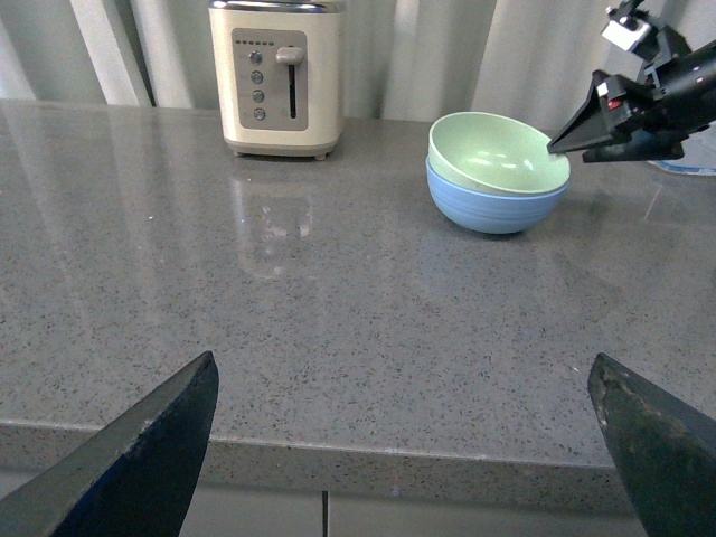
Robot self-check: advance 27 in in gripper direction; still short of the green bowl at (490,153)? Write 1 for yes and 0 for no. 0
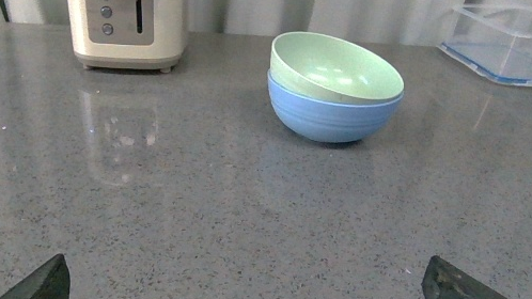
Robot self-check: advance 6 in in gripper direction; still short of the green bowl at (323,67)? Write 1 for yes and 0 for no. 1
